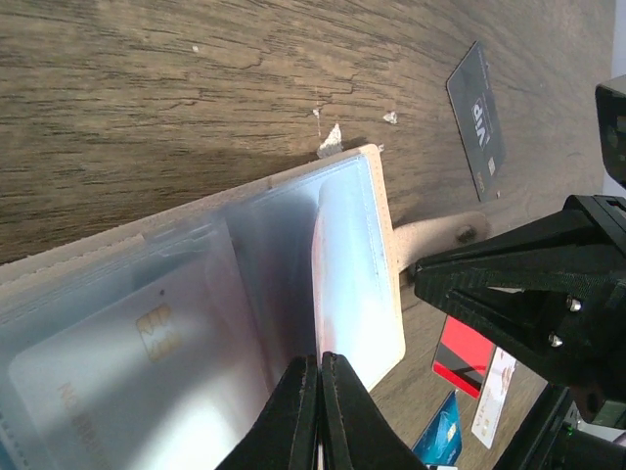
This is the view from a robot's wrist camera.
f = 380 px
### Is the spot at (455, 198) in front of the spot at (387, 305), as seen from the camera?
No.

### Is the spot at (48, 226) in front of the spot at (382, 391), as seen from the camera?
Yes.

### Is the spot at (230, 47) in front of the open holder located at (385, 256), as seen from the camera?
Yes.

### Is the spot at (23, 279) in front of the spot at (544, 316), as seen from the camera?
Yes.

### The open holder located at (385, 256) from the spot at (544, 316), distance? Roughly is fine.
Somewhere around 8 cm.

